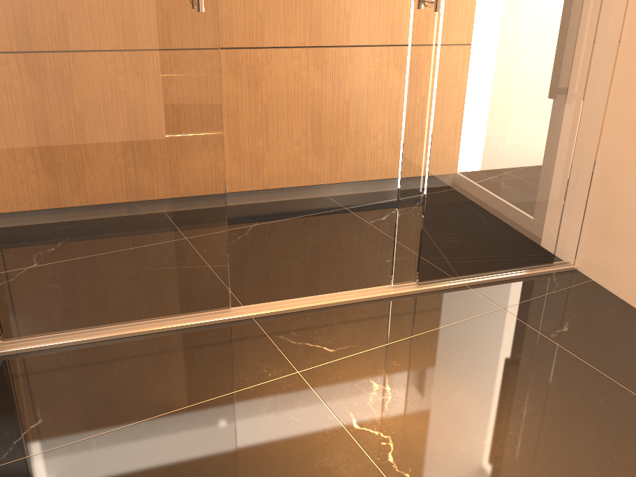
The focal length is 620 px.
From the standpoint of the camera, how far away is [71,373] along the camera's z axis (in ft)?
7.35

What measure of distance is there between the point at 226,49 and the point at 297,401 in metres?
2.05

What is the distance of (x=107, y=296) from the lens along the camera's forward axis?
2.41 meters

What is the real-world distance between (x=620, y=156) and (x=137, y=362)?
220 centimetres

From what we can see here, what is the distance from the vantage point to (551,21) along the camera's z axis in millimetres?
2491

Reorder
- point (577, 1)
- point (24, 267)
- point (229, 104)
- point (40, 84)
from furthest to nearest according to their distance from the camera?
point (229, 104)
point (577, 1)
point (24, 267)
point (40, 84)

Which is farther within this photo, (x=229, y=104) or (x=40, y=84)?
(x=229, y=104)

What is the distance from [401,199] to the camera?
8.68 ft

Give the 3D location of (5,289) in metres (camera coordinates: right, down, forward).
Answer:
(-1.14, 0.19, 2.28)

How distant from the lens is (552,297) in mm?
2812

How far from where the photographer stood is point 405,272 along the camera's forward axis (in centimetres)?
281

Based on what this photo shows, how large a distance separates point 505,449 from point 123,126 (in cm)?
166

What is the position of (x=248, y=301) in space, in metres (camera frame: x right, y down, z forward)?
(-0.31, 0.28, 2.73)

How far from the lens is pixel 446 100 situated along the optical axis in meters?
2.49

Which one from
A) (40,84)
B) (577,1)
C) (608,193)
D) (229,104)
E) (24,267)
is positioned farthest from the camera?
(229,104)

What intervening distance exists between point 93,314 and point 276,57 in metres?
1.78

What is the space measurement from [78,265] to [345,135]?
1937 mm

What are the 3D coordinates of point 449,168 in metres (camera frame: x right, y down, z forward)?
(0.56, -0.30, 2.62)

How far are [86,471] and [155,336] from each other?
71 centimetres

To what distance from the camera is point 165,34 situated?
6.87 ft

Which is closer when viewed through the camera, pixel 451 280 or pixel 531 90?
pixel 531 90

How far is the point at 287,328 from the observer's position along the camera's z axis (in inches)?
99.7

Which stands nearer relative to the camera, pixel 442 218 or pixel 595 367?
pixel 595 367
